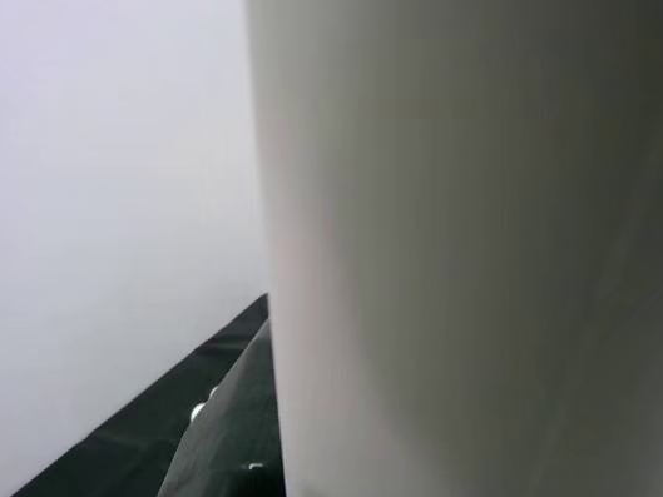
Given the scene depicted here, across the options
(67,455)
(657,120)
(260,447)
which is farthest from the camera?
(67,455)

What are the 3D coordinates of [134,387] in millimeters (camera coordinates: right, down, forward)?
(-234, 166, 621)

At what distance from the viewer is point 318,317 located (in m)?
0.061

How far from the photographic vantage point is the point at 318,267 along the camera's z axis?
0.058 metres

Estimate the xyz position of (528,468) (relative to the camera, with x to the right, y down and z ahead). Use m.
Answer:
(0.022, 0.025, 0.056)

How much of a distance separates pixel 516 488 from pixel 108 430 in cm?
61.3

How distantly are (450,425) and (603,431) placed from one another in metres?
0.017

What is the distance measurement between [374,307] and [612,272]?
24mm

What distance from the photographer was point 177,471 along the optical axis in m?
0.070

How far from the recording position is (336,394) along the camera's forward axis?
2.40 inches

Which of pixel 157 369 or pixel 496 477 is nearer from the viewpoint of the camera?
pixel 496 477

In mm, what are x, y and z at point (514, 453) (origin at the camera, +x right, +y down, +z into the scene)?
(20, 23, 55)

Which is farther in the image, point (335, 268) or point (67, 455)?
point (67, 455)

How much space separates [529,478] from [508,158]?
1.43 inches

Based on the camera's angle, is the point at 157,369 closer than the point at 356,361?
No

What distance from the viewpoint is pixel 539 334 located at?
0.050 meters

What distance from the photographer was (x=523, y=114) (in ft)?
0.145

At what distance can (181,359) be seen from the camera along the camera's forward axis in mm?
684

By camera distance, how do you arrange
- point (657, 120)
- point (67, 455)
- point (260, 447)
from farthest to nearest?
point (67, 455) → point (260, 447) → point (657, 120)

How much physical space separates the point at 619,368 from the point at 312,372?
0.035 m

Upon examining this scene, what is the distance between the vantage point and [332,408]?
0.062 m

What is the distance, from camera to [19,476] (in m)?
0.509
